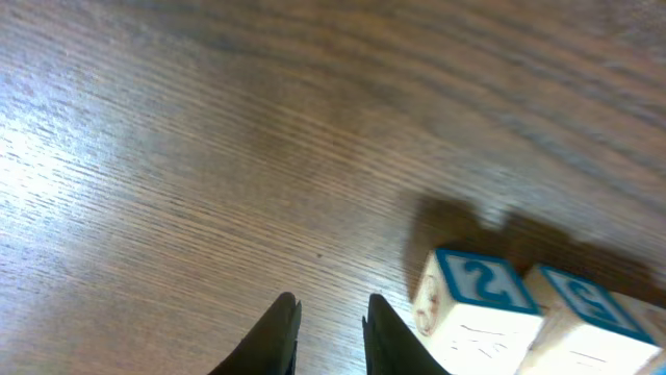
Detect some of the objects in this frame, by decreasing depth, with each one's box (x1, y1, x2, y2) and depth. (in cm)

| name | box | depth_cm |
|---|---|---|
| wooden number block | [519, 266, 659, 375] | 10.0 |
| wooden number block | [413, 249, 543, 375] | 9.9 |

